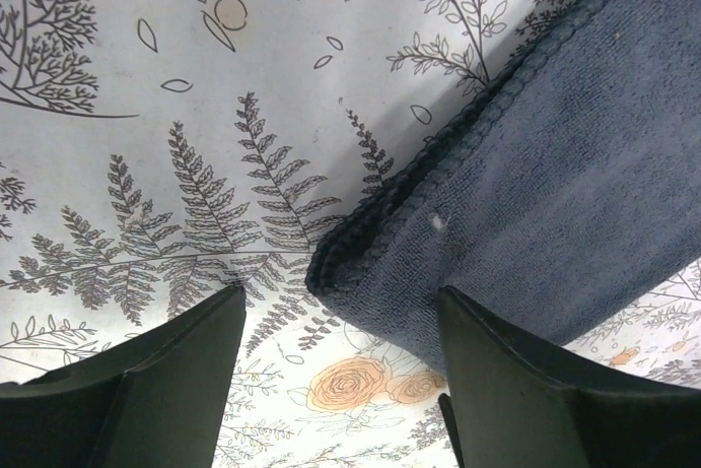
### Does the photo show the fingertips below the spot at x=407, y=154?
Yes.

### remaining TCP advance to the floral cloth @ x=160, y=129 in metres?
Roughly 0.011m.

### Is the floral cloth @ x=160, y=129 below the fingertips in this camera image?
No.

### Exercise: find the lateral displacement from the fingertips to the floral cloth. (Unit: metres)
0.045m left.

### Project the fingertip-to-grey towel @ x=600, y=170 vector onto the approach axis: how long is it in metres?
Roughly 0.031m.

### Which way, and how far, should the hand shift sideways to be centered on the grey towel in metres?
0.088m right.

